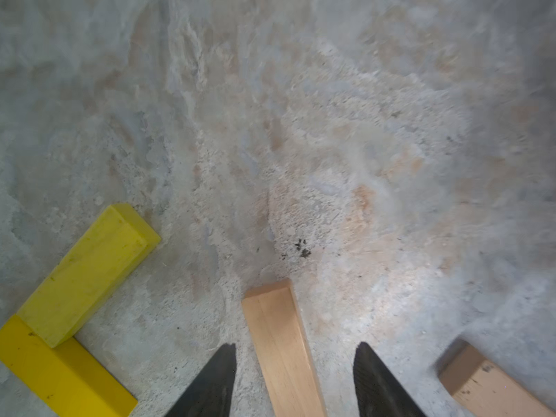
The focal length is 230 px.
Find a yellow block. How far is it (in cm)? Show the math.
Pixel: (118, 240)
Endpoints: (34, 331), (140, 217)
Size in the image = sqrt((140 - 34)^2 + (331 - 217)^2) = 156 px
True size: about 8.8 cm
Depth = focal length * true size / size in the image = 230 * 8.8 / 156 = 13.0 cm
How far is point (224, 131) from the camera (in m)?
0.124
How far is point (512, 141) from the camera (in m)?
0.122
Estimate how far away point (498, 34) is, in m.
0.116
